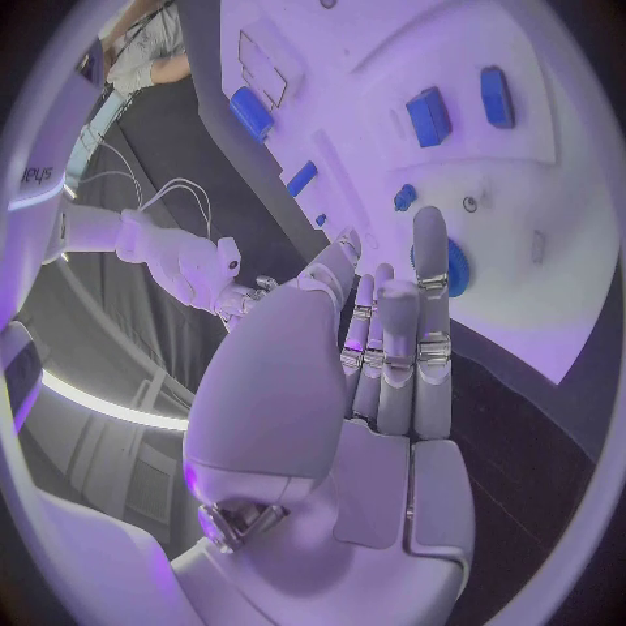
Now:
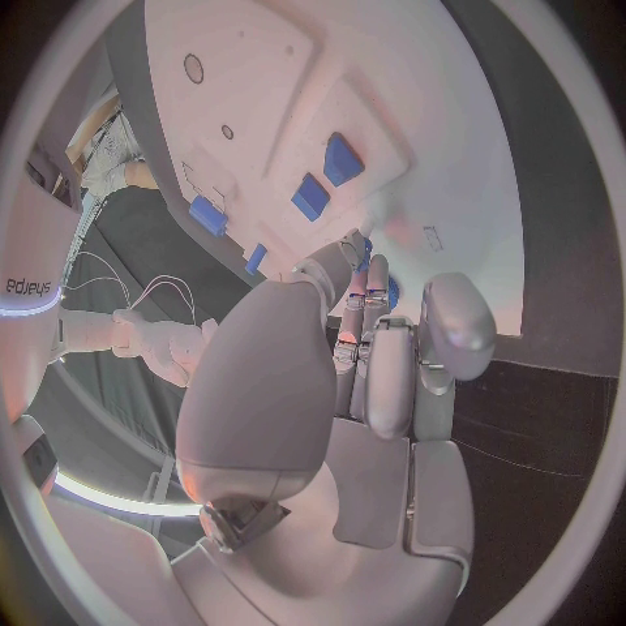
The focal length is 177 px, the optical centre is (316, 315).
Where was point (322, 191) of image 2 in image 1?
[446, 118]
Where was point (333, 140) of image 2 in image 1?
[491, 72]
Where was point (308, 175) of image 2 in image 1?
[434, 90]
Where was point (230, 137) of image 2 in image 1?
[328, 6]
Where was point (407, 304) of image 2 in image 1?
[469, 300]
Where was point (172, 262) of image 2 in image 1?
[194, 170]
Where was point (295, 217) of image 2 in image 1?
[379, 138]
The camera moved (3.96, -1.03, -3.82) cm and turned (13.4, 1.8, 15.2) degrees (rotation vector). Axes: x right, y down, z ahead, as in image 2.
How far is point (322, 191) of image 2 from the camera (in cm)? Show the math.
Same point in image 1: (446, 118)
Lens distortion: too large to triangulate
Depth ≈ 11.6 cm
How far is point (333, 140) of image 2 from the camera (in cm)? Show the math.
Same point in image 1: (491, 72)
Lens distortion: too large to triangulate
Depth ≈ 8.0 cm
